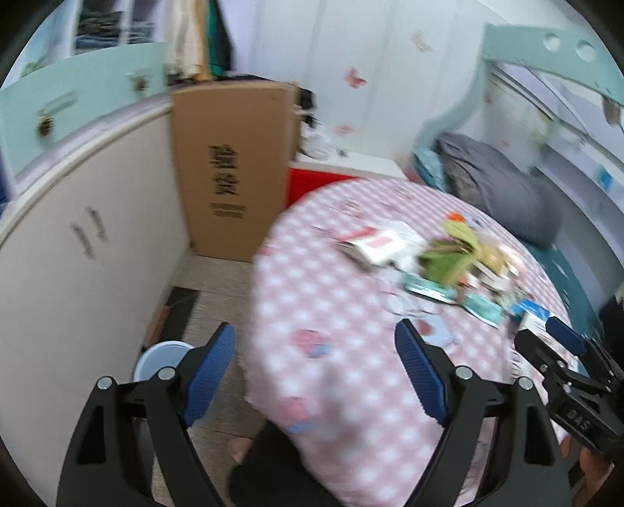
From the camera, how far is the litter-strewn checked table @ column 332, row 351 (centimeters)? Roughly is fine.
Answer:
The depth is 19 cm.
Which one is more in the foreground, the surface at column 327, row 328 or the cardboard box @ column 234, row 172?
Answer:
Closer: the surface at column 327, row 328
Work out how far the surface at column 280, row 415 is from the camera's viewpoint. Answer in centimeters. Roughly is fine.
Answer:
It's about 15 cm away.
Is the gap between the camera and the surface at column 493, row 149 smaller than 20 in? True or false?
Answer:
false
